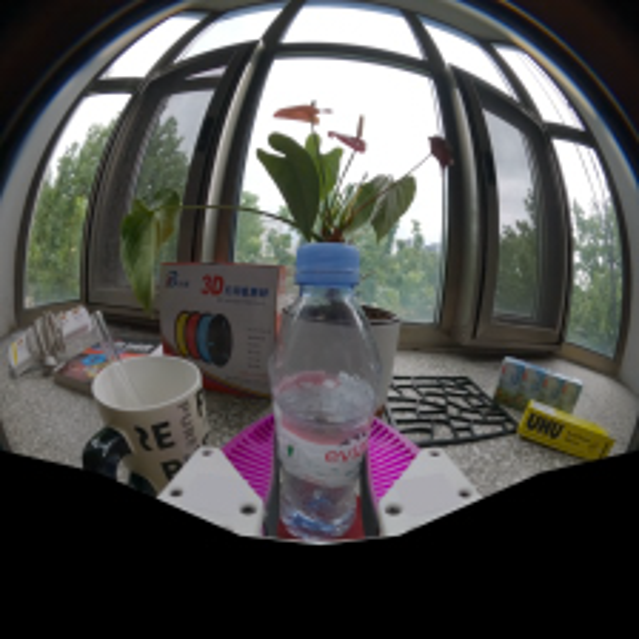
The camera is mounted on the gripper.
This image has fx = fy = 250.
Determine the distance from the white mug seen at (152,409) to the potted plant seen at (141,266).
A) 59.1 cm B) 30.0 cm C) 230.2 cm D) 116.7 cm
B) 30.0 cm

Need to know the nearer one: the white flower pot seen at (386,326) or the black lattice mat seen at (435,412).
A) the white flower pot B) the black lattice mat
A) the white flower pot

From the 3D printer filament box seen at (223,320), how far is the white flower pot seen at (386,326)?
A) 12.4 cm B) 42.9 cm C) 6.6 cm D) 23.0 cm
D) 23.0 cm

